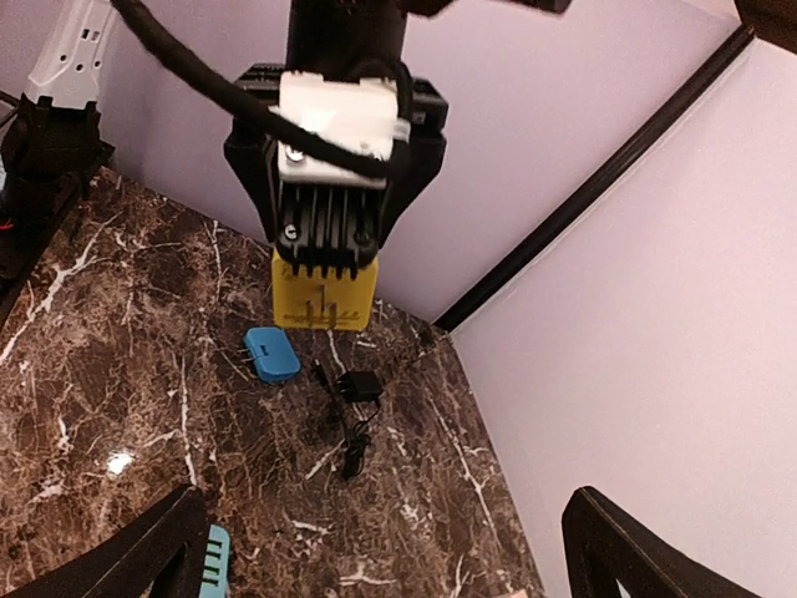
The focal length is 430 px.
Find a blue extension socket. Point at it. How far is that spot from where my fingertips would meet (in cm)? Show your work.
Where the fingertips would meet: at (388, 516), depth ~ 9.4 cm
Blue extension socket: at (269, 348), depth ~ 47.3 cm
Ahead = object depth - fingertip depth = 47.3 - 9.4 = 37.9 cm
Right of the fingertips ~ -13.4 cm
Down from the fingertips ~ 0.3 cm
Total distance = sqrt(ahead**2 + right**2 + down**2) = sqrt(37.9**2 + (-13.4)**2 + 0.3**2) = 40.2 cm
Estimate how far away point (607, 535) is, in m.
0.073
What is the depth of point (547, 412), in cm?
67.7
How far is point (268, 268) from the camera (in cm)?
60.4
